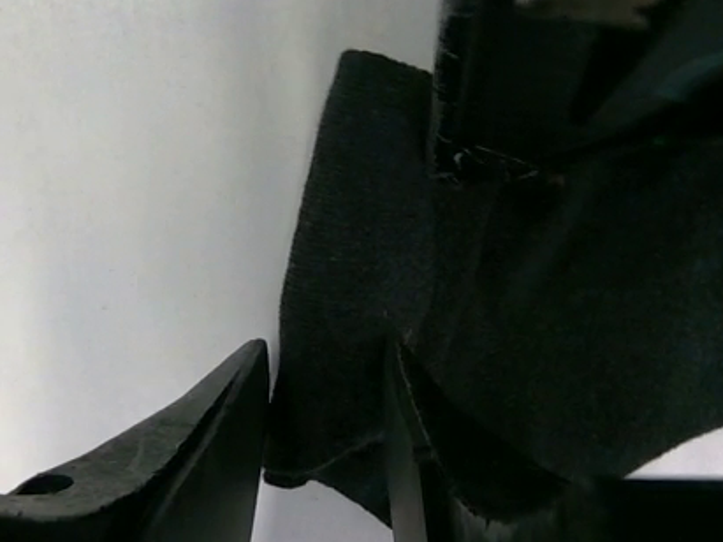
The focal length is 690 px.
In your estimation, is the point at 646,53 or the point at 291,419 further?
the point at 291,419

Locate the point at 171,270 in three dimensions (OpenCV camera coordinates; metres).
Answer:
(-0.043, 0.000, 0.156)

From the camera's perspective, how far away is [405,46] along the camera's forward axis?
0.144 metres

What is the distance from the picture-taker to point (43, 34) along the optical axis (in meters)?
0.139

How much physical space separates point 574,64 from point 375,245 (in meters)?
0.059

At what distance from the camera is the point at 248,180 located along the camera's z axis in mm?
150

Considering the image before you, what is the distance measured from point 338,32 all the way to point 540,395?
93 mm

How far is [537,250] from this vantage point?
15.2 cm

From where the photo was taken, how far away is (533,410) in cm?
16.3

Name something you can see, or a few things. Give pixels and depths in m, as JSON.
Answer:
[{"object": "table", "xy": [36, 118], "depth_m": 0.144}]

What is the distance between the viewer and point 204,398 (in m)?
0.108

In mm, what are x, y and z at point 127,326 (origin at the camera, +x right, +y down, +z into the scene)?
(-54, 13, 159)

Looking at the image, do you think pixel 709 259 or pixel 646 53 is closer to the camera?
pixel 646 53

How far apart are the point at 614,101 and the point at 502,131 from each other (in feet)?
0.070

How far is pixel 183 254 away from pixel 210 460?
72 mm

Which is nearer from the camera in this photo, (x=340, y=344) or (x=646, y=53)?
(x=646, y=53)

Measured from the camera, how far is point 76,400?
0.164 meters

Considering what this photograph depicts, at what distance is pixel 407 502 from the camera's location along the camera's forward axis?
0.094 m
